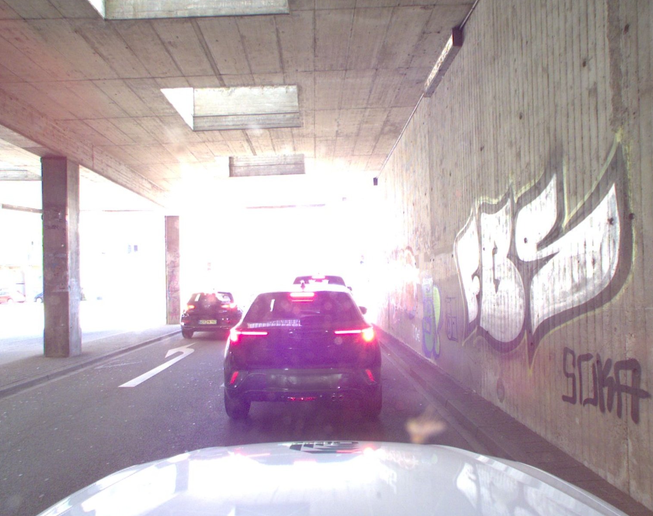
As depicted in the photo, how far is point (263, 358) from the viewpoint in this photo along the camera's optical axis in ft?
14.7

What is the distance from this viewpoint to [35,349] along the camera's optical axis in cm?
1017

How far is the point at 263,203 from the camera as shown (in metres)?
17.1

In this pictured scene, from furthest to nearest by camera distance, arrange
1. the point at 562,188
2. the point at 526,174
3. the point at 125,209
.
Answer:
the point at 125,209
the point at 526,174
the point at 562,188

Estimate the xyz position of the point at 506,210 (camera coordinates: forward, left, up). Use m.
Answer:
(4.60, -1.93, 0.49)

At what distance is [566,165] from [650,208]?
0.95 m

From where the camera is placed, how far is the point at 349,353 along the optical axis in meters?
4.40

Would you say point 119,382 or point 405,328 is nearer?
point 119,382

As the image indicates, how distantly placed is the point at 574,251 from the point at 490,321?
5.76 feet

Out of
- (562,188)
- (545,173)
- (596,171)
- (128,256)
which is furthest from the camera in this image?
(128,256)

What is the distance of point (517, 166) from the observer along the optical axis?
4.29 metres

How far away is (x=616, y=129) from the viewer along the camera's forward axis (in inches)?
115

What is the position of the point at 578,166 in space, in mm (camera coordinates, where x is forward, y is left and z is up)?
(3344, -1953, 694)

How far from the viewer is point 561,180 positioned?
11.6ft

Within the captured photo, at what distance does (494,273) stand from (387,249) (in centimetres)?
706

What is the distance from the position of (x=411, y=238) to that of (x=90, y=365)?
22.6ft

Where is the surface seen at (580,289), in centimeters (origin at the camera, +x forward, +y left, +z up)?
(331, -198, -25)

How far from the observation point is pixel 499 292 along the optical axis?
15.6 ft

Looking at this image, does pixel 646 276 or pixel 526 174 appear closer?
pixel 646 276

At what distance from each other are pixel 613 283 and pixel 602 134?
1043 mm

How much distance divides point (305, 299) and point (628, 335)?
3.06m

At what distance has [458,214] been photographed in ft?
19.8

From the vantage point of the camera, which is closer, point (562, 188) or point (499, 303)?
point (562, 188)
